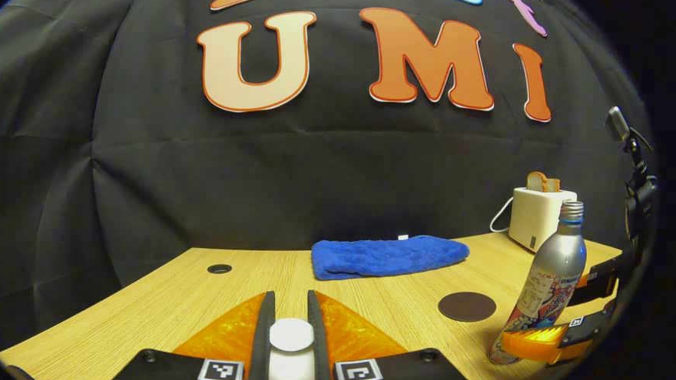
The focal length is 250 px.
Q: The white teacup lid located at (291, 334) — depth? Reply in plain English.
A: The picture puts the white teacup lid located at (291, 334) at a depth of 0.092 metres.
Q: the depth at point (196, 56)? Reply in plain English.
A: Point (196, 56) lies at roughly 0.505 metres from the camera.
Q: In three-dimensional space, how far apart are point (468, 286) and the white teacup lid located at (291, 334)? Reply in plain English.
A: A straight line from point (468, 286) to the white teacup lid located at (291, 334) would be 0.404 metres long.
Q: dist point (362, 138) to point (346, 229)? Reply in plain English.
A: The distance separating point (362, 138) and point (346, 229) is roughly 0.268 metres.
